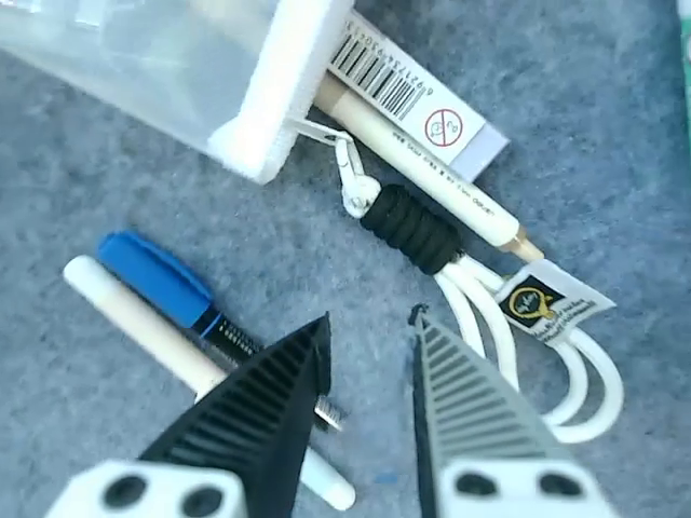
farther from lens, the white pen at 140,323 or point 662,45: white pen at 140,323
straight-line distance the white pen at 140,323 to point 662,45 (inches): 7
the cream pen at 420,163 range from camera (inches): 6
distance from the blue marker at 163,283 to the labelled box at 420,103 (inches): 4
